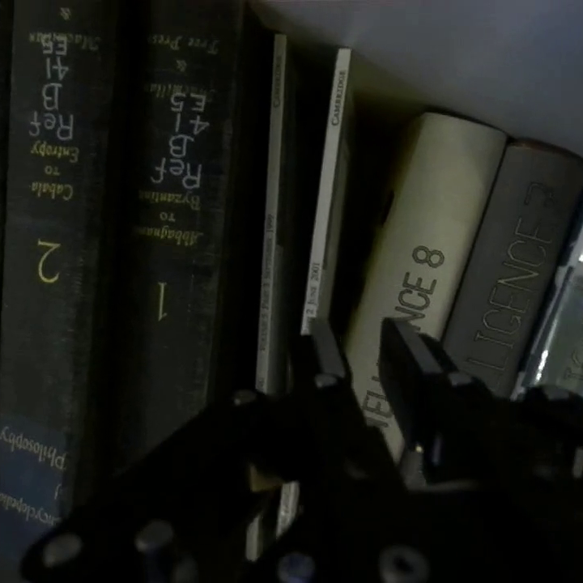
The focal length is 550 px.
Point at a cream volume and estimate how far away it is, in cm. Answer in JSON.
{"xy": [425, 210], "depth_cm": 26.8}
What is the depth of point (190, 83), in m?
0.220
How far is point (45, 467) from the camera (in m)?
0.230
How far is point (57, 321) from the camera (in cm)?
22.4
